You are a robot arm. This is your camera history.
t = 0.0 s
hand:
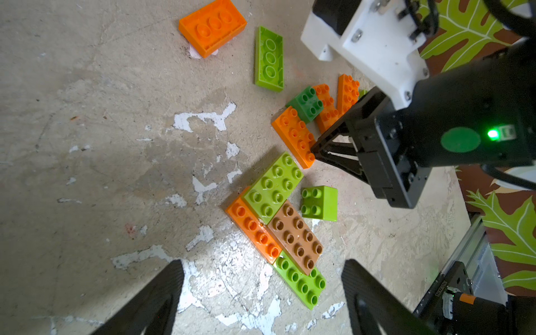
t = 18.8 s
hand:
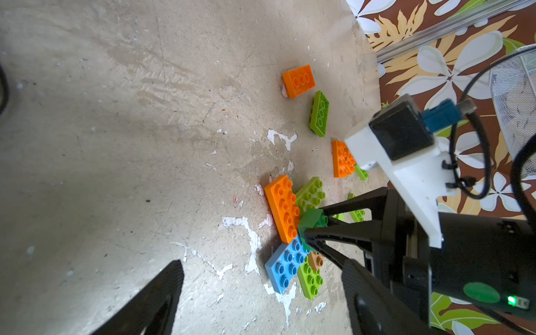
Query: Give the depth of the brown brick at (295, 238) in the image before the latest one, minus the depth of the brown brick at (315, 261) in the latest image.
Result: -2.6 inches
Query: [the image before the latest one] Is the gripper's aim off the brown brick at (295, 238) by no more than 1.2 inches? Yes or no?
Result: No
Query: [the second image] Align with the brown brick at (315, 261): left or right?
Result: Right
